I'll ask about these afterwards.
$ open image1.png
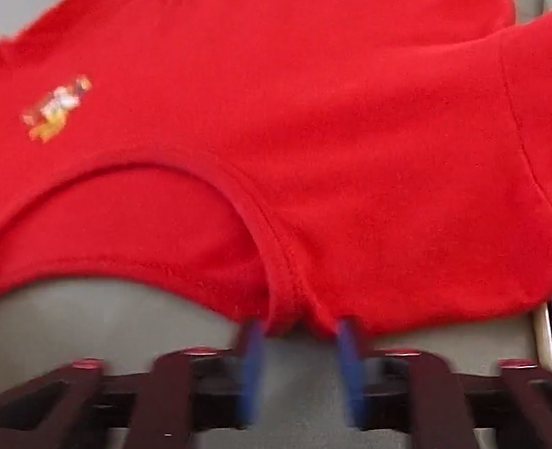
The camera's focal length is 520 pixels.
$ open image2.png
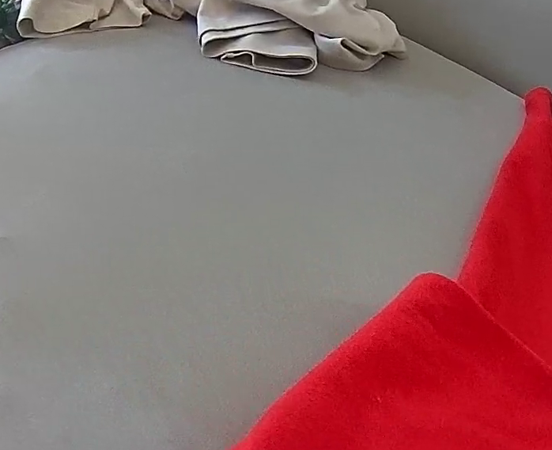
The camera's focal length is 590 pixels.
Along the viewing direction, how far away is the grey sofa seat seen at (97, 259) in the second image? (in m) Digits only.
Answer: 0.271
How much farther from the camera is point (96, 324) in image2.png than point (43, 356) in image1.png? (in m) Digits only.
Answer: 0.032
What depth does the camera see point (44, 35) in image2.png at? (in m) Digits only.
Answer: 0.475
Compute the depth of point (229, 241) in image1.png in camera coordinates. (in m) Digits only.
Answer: 0.213
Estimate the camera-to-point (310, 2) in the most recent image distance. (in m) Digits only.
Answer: 0.499
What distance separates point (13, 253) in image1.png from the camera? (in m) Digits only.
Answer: 0.234
